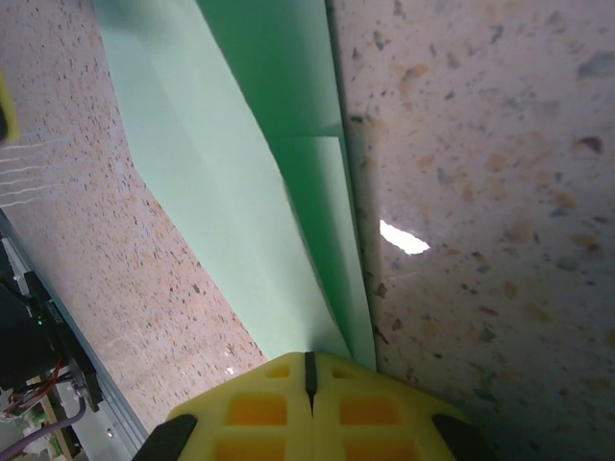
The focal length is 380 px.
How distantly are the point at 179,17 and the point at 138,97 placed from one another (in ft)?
0.122

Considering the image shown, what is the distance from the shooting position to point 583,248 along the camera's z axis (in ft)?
0.151

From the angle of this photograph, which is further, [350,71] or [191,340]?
[191,340]

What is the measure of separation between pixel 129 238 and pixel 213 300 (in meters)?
0.067

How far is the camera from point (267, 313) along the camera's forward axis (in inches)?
4.00

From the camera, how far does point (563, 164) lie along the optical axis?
0.045 meters

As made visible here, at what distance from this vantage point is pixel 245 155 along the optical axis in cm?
8.7

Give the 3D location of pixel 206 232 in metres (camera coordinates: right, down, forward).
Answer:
(-0.031, 0.000, 0.113)

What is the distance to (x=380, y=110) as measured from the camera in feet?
0.197

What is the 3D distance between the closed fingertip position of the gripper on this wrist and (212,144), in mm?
63

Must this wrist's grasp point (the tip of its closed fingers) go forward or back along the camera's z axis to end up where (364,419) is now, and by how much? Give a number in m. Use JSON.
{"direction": "back", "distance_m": 0.022}

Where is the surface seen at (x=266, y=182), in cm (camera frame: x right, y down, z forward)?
(-0.9, -1.1, 8.4)

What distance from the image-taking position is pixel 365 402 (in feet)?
0.229

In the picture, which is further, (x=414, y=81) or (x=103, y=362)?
(x=103, y=362)

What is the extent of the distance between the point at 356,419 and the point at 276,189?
0.160ft

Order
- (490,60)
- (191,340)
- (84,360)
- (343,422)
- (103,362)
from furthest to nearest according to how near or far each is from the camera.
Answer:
(84,360), (103,362), (191,340), (343,422), (490,60)

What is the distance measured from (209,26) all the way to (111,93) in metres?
0.069

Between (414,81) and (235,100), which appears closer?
(414,81)

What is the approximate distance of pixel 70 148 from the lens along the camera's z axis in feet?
0.618

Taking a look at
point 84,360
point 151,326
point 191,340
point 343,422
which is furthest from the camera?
point 84,360

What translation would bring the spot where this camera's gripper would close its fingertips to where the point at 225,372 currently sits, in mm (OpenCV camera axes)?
(-32, 16, 45)

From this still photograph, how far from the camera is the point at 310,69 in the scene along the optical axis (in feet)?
0.216

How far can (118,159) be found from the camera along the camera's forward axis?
146mm

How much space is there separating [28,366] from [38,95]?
1.023 ft

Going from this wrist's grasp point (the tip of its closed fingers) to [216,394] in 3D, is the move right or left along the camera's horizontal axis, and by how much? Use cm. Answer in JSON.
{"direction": "left", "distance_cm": 1.8}

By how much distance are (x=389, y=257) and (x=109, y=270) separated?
0.622ft

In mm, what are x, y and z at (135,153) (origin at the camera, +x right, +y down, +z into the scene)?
(-61, -29, 131)
